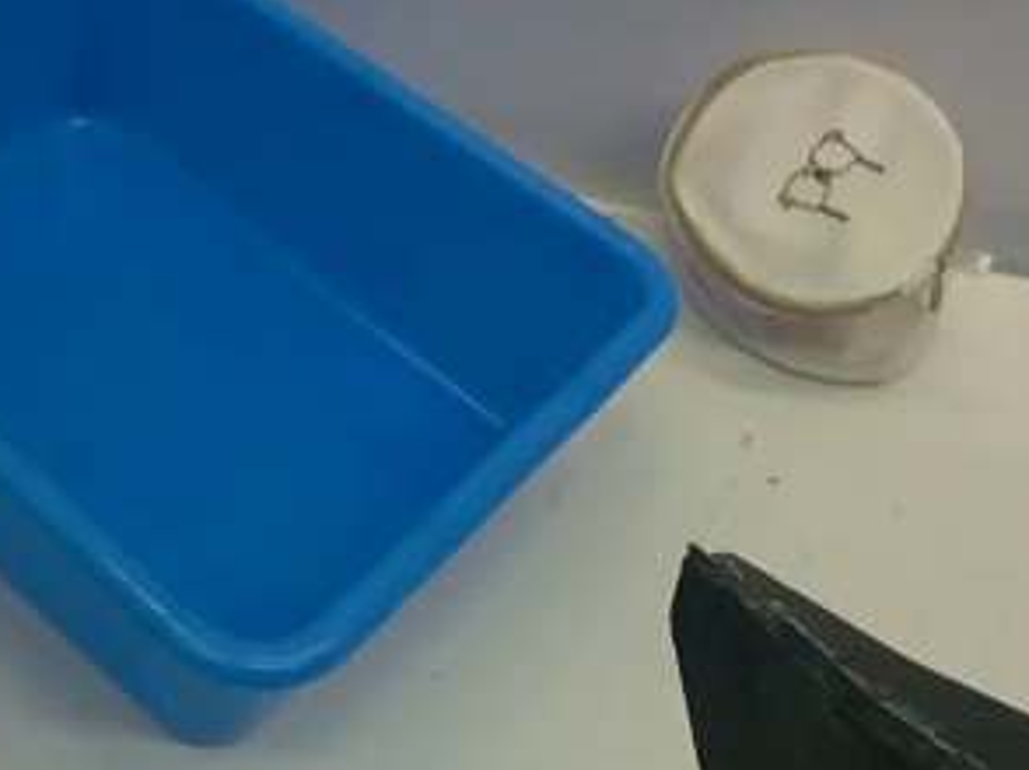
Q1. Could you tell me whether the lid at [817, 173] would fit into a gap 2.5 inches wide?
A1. no

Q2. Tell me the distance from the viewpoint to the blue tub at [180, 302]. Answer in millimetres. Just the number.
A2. 717

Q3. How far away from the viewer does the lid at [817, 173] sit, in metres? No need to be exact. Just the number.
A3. 0.75

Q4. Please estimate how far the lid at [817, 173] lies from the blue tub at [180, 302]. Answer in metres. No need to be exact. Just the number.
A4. 0.35

